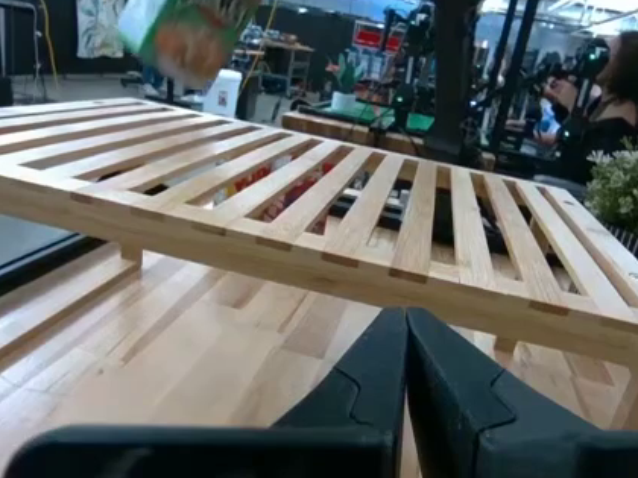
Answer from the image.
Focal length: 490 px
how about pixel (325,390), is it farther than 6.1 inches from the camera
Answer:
no
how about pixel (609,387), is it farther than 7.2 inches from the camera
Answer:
yes
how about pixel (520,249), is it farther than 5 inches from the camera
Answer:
yes
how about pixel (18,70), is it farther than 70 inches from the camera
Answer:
yes
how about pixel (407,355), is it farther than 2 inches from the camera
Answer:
yes
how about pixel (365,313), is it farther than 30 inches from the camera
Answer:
no
